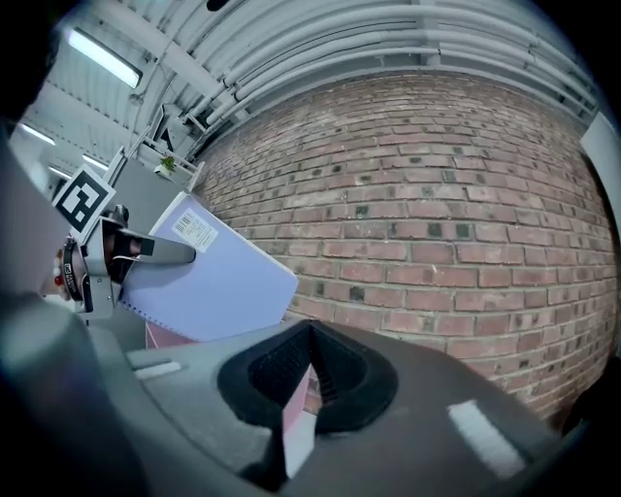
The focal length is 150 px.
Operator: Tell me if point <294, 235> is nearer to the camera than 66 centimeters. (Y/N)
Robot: Y
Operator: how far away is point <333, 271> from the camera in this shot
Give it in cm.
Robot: 40.3 centimeters
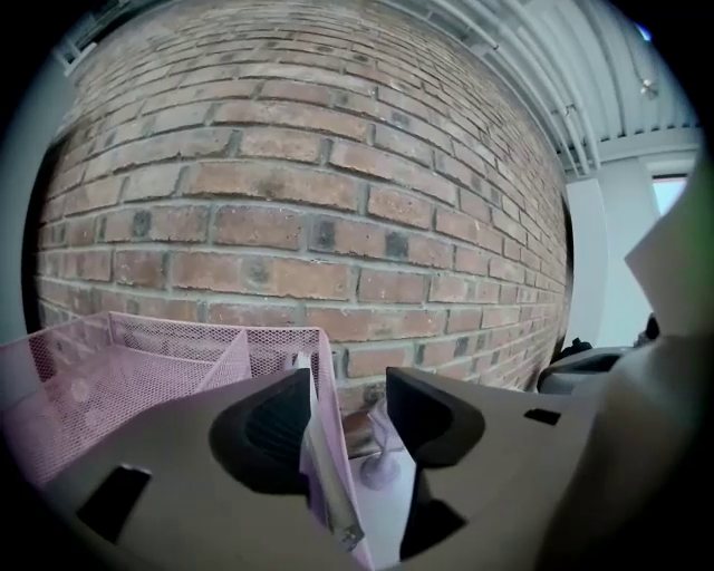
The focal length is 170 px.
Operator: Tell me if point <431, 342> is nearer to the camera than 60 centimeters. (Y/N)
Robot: Y
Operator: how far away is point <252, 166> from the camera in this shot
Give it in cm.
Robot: 16.3 centimeters
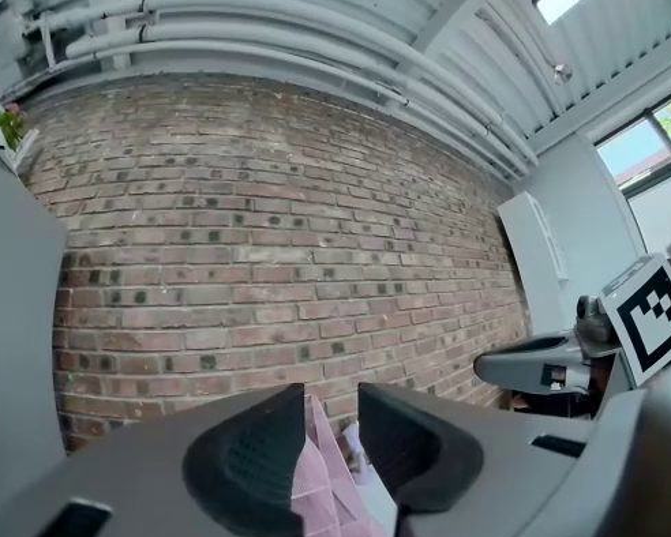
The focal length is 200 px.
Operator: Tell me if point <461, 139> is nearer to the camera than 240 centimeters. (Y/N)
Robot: Y
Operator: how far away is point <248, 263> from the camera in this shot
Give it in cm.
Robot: 56.8 centimeters
